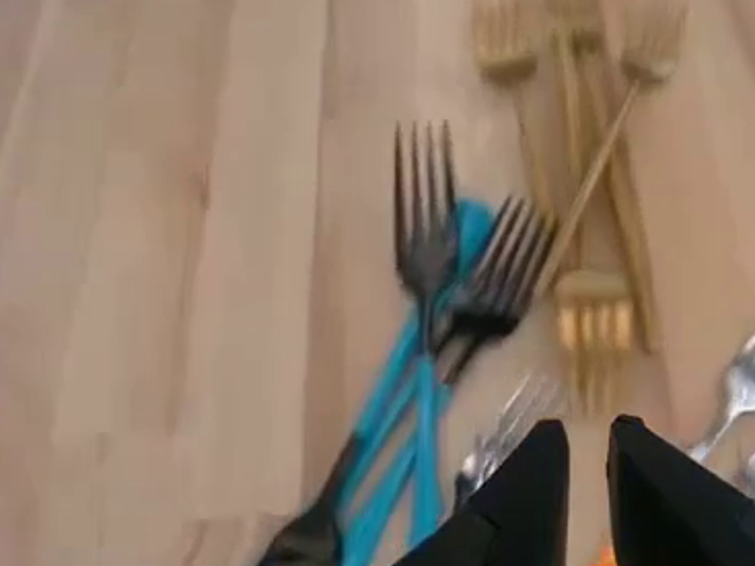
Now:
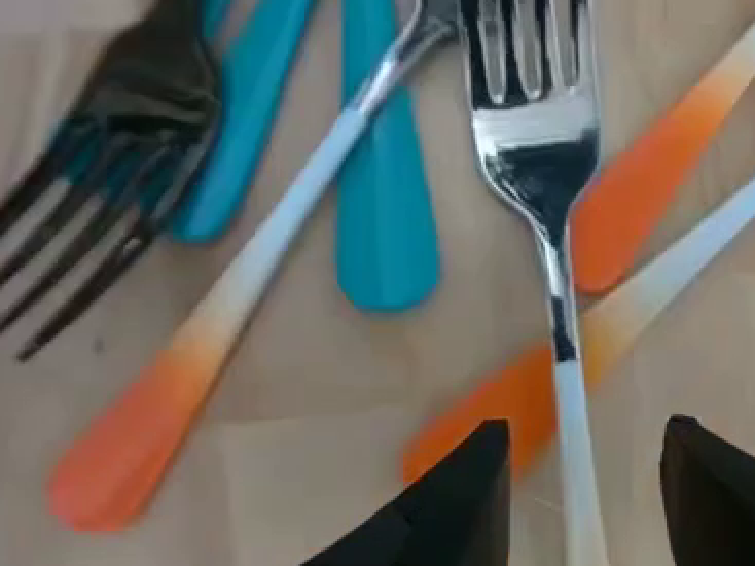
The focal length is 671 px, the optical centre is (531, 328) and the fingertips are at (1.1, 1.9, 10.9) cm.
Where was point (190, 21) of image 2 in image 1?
[327, 513]
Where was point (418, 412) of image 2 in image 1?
out of view
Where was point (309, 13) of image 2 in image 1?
[396, 499]
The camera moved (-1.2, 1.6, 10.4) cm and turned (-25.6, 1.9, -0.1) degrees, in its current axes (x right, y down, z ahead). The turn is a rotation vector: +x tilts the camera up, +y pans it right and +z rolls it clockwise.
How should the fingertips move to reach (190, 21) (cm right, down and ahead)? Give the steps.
In image 1: (327, 513)
Lens distortion: small
Without the rotation = (327, 513) rotated by (25.6, -1.9, 0.1) degrees = (307, 207)
Shift in y = 207 - 21 = 186 px
Pixels from centre = 207 - 328 = -121 px
Depth = (focal length * move down - pixels from centre * move ahead) / shift = (671 * 1.6 - (-121) * 10.4) / 186 = (1073.6 - (-1258.4)) / 186 = 2332 / 186 = 12.5 cm
Right of the camera = (x - centre x) * depth / focal length = (190 - 531) * 12.5 / 671 = -6.4 cm
Down from the camera = (y - centre y) * depth / focal length = (21 - 328) * 12.5 / 671 = -5.7 cm
Offset = (right, down, depth) - fingertips = (-6.4, -5.7, 12.5) - (1.1, 1.9, 10.9) = (-7.5, -7.6, 1.6) cm
Between the fingers? no
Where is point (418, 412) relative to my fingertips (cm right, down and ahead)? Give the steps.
In image 1: out of view, so can't triangulate
Depth by eye ≈ 13.2 cm
Right of the camera = (x - centre x) * depth / focal length = (418 - 531) * 13.2 / 671 = -2.2 cm
Down from the camera = (y - centre y) * depth / focal length = (412 - 328) * 13.2 / 671 = 1.7 cm
Offset = (right, down, depth) - fingertips = (-2.2, 1.7, 13.2) - (1.1, 1.9, 10.9) = (-3.3, -0.2, 2.3) cm
Between the fingers? no
